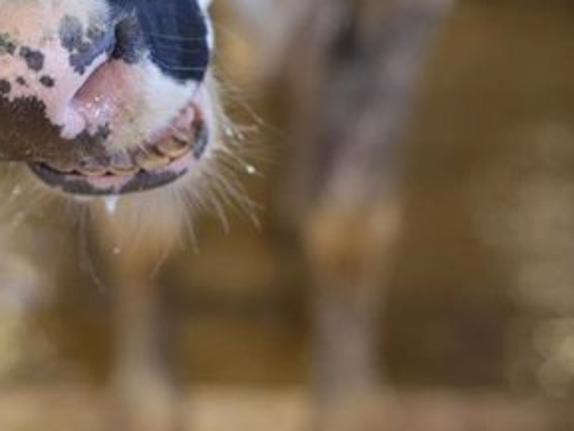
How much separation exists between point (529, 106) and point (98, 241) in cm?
167

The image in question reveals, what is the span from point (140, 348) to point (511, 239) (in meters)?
1.22

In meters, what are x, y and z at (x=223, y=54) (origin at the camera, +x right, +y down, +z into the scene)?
(-0.12, -0.30, 2.68)

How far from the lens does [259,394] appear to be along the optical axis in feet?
8.89

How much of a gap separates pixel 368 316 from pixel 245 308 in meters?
0.59

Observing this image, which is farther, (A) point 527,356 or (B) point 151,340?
(A) point 527,356

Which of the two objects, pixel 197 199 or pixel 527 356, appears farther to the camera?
pixel 527 356

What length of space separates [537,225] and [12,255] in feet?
4.05

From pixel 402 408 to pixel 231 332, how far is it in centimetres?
47

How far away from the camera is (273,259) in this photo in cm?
318

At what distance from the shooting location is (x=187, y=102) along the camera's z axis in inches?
53.2

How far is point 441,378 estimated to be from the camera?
2.96 m

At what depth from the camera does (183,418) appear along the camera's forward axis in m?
2.47

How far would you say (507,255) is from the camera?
3.33m

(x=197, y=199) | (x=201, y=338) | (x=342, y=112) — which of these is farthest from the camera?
(x=201, y=338)

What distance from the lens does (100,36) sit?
121cm

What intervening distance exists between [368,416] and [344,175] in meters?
0.42

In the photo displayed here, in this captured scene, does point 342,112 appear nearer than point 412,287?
Yes

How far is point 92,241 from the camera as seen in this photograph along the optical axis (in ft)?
9.11

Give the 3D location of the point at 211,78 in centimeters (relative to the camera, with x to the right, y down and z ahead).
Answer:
(-8, -15, 152)

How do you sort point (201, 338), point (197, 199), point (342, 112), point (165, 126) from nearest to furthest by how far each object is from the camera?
point (165, 126)
point (197, 199)
point (342, 112)
point (201, 338)

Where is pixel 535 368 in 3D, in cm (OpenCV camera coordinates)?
(51, 32, 300)

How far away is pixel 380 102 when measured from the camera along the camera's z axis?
242cm
